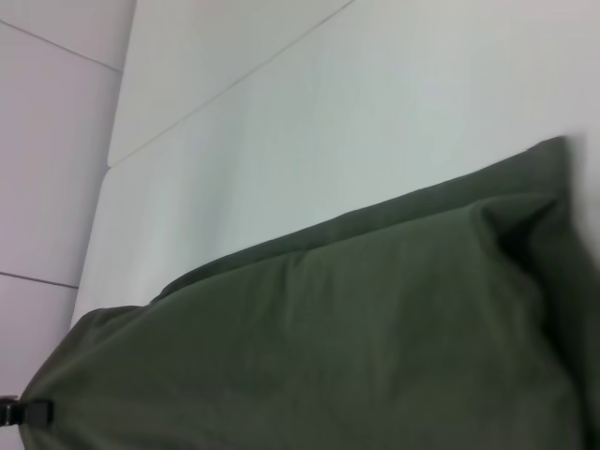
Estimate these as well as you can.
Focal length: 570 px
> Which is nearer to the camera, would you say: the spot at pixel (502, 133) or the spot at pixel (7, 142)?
spot at pixel (502, 133)
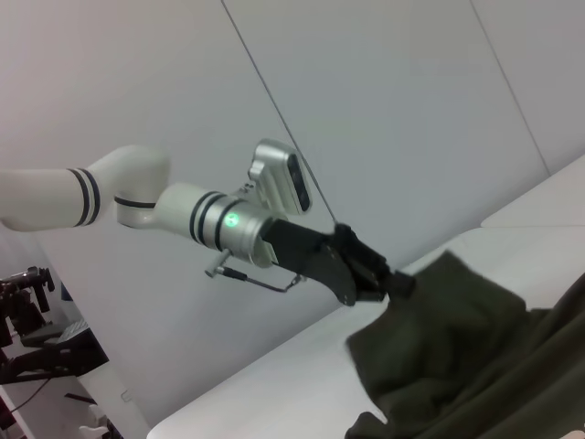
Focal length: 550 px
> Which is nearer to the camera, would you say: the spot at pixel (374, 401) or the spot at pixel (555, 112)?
spot at pixel (374, 401)
